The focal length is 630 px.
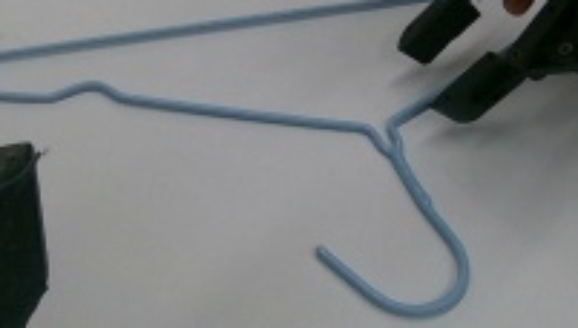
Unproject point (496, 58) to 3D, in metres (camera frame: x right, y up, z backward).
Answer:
(0.095, 0.049, -0.292)

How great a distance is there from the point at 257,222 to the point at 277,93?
0.272 ft

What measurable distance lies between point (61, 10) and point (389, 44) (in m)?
0.19

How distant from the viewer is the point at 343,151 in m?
0.30

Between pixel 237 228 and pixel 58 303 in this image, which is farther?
pixel 237 228

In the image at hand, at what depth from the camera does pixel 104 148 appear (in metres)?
0.29

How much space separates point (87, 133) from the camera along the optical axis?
298mm

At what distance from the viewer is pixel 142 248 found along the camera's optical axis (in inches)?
10.14

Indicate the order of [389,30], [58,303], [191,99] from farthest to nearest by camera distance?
[389,30]
[191,99]
[58,303]

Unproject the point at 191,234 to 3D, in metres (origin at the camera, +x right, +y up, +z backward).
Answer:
(-0.042, -0.030, -0.264)

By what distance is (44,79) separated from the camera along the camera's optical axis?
1.055 feet

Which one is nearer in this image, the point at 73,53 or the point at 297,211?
the point at 297,211

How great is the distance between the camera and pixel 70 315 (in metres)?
0.24

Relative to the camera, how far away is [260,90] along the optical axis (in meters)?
0.33

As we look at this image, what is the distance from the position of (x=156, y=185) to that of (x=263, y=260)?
61 mm

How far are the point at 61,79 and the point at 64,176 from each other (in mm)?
69

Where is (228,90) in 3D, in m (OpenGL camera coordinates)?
(-0.032, 0.039, -0.325)

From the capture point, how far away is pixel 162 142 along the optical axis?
297 mm

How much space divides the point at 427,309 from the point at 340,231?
48 millimetres

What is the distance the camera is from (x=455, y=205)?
0.28 meters

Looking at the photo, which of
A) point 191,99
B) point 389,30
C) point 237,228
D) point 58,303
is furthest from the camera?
point 389,30

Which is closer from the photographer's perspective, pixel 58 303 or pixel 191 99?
pixel 58 303
